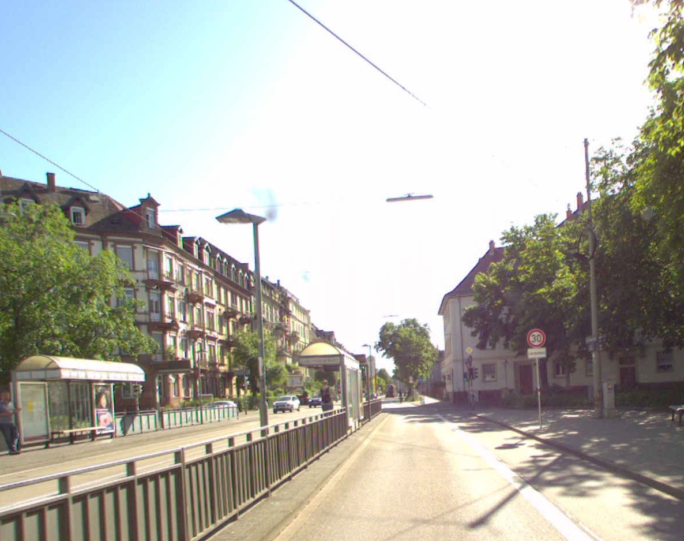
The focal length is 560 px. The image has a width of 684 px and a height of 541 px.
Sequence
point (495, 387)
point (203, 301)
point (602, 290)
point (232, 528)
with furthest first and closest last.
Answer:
point (203, 301) → point (495, 387) → point (602, 290) → point (232, 528)

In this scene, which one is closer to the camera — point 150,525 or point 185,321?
point 150,525

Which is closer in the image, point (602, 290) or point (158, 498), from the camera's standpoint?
point (158, 498)

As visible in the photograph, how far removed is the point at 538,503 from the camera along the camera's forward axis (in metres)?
6.33

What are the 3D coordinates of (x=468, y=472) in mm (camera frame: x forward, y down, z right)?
(9130, 3426, 2179)

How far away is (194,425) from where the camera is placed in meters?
31.3

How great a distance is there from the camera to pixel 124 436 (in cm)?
2370

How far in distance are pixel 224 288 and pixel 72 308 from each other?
41.7 m

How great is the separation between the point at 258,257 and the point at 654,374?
137 ft

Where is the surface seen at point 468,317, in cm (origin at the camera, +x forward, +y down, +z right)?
(4543, 372, 1043)

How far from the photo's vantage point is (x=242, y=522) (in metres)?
5.89

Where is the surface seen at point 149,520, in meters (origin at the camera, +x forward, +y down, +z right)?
(4.40, 1.90, -1.47)

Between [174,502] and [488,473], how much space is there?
18.8 ft

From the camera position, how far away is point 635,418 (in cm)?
1625

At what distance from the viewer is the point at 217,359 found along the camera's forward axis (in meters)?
66.8

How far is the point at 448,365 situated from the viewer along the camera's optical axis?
59240 millimetres

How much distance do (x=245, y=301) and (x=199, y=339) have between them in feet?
65.3

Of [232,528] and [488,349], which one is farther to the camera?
[488,349]

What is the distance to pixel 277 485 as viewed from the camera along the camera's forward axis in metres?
8.30

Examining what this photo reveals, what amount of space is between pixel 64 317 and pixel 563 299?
27.9m

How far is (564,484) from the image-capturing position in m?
7.48

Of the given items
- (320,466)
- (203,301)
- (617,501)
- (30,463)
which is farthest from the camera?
(203,301)

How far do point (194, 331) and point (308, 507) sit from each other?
54.4 meters
